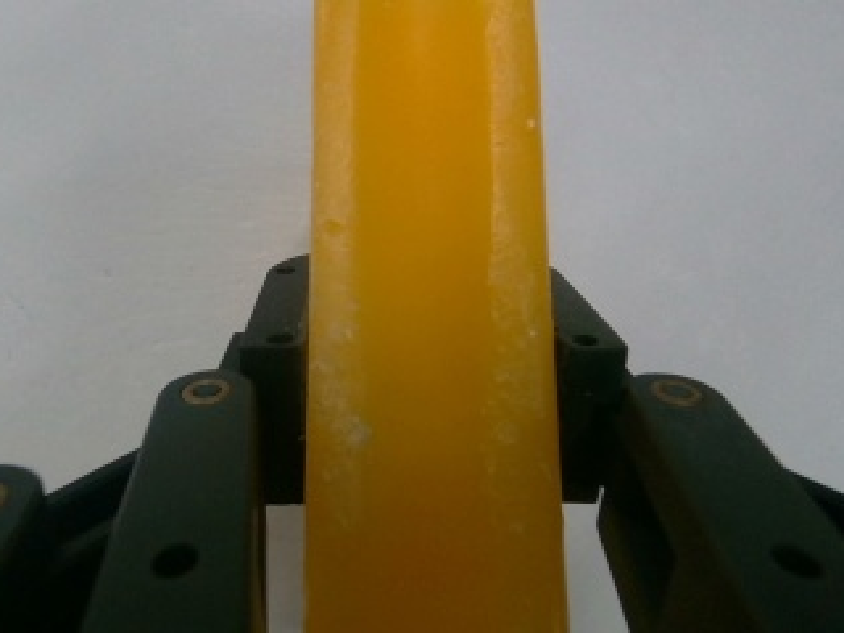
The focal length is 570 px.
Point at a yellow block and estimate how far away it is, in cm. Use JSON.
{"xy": [431, 428], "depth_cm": 7.3}
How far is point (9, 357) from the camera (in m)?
0.12
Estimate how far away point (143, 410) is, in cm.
12.6
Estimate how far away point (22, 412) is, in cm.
12.4
